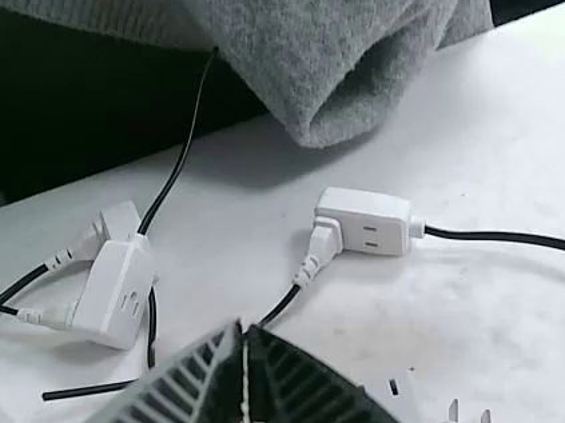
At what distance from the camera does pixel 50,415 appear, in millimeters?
238 mm
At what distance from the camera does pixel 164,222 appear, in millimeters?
314 mm
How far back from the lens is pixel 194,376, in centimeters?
10.8 cm
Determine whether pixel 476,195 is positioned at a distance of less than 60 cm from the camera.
yes
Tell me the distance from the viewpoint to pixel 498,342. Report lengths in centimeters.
24.0 cm
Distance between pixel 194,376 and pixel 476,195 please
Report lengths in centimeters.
22.8 cm
